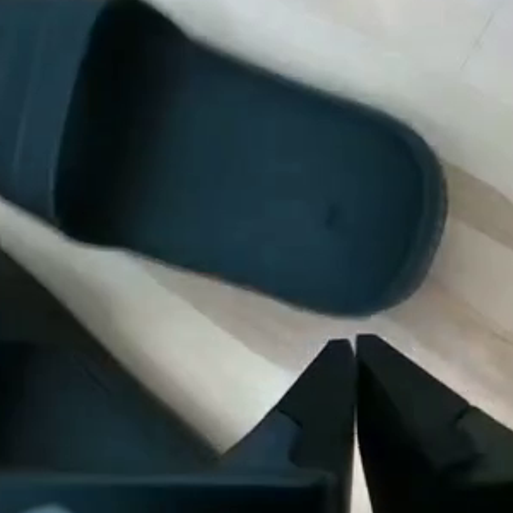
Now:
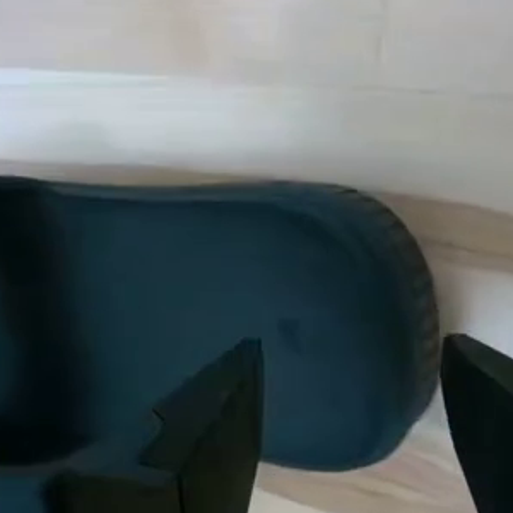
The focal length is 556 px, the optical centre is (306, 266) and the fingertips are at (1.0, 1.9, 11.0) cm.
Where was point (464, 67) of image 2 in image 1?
out of view
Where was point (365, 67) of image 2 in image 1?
[456, 63]
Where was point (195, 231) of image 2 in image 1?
[293, 117]
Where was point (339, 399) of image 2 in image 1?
[354, 272]
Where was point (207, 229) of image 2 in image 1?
[304, 119]
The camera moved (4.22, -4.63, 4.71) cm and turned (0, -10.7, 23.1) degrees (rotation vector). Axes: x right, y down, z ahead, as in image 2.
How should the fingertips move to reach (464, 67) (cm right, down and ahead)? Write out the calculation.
Same point in image 1: out of view, so can't triangulate
Depth: about 13.8 cm
Right of the camera = (x - centre x) * depth / focal length = (464 - 306) * 13.8 / 556 = 3.9 cm
Down from the camera = (y - centre y) * depth / focal length = (67 - 266) * 13.8 / 556 = -4.9 cm
From the fingertips = (right, down, depth) - fingertips = (3.9, -4.9, 13.8) - (1.0, 1.9, 11.0) = (2.9, -6.8, 2.8) cm
Between the fingers? no
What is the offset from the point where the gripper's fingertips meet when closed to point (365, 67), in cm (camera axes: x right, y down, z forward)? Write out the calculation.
Same point in image 1: (456, 63)
Lens distortion: small
With the camera's turn undone = (456, 63) rotated by (0, 10.7, -23.1) degrees = (471, -15)
Shift in x = 471 - 365 = 106 px
Pixels from centre = 471 - 306 = 165 px
Depth = (focal length * move right - pixels from centre * move ahead) / shift = (556 * 4.22 - 165 * 4.71) / 106 = (2346.32 - 777.15) / 106 = 1569.17 / 106 = 14.8 cm
Right of the camera = (x - centre x) * depth / focal length = (365 - 306) * 14.8 / 556 = 1.6 cm
Down from the camera = (y - centre y) * depth / focal length = (67 - 266) * 14.8 / 556 = -5.3 cm
From the fingertips = (right, down, depth) - fingertips = (1.6, -5.3, 14.8) - (1.0, 1.9, 11.0) = (0.6, -7.2, 3.8) cm
Between the fingers? no
